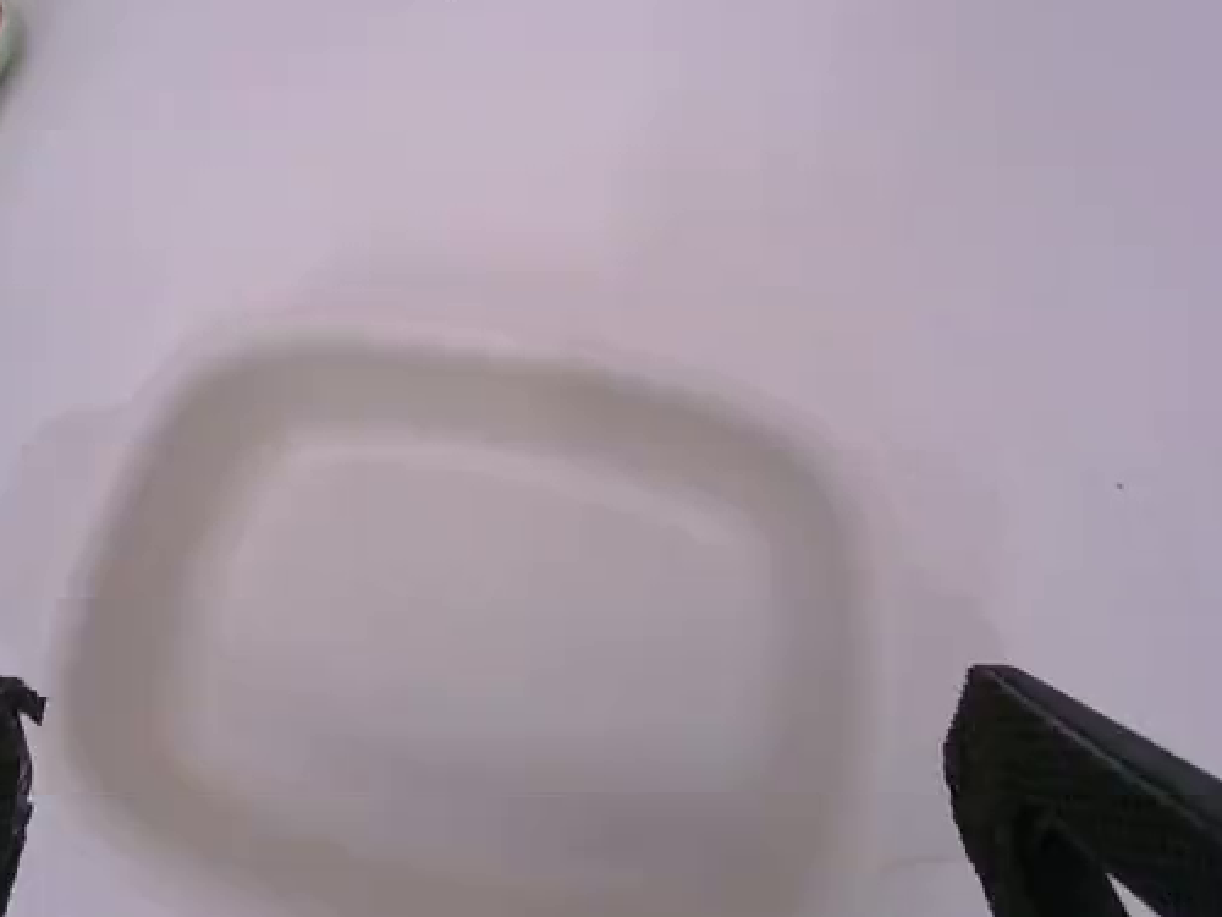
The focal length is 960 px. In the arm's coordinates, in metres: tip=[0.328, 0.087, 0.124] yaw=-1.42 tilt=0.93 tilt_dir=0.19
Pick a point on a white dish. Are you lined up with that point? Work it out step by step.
White dish: at (460, 583)
Going straight down, the gripper lands at: (538, 811)
Gap right in the image ≈ -0.020 m
Gap up in the image ≈ 0.058 m
Image right, in the arm's axes = (cos(yaw), sin(yaw)) = (cos(-1.42), sin(-1.42)) = (0.150, -0.989)
Image up, in the arm's axes = (-sin(yaw), cos(yaw)) = (0.989, 0.150)
Move = gap right · image right + gap up · image up = -0.020 · (0.150, -0.989) + 0.058 · (0.989, 0.150) = (0.054, 0.028) m
New position = tip + move = (0.328, 0.087) + (0.054, 0.028) = (0.382, 0.115) m
Length of the move = √(0.054² + 0.028²) = 0.061 m
Lined up (within 0.02 m)? 0.061 ≥ 0.02, so no
